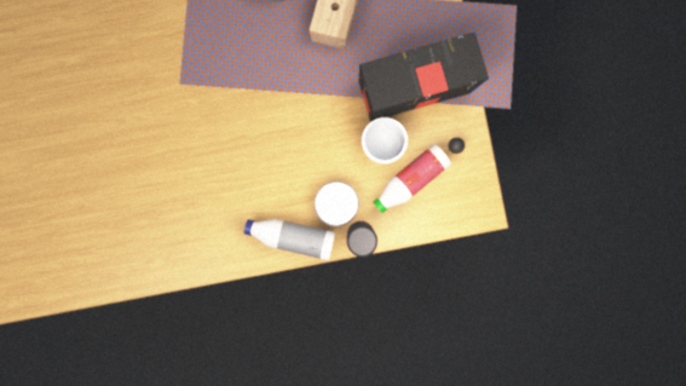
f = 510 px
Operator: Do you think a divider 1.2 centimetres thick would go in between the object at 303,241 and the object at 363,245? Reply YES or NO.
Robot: YES
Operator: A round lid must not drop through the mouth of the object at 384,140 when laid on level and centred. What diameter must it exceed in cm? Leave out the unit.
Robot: 7.5
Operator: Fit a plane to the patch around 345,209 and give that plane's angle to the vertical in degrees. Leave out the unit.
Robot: 90
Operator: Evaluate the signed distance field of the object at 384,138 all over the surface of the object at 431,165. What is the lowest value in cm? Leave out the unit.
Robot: 2.2
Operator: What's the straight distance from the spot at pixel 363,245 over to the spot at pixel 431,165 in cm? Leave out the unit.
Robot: 20.4
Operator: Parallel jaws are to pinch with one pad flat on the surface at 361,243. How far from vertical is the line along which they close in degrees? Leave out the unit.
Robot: 0
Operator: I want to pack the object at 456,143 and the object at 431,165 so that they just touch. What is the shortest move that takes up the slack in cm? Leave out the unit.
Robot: 1.9
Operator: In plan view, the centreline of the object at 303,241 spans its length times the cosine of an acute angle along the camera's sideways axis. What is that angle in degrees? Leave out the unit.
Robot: 13
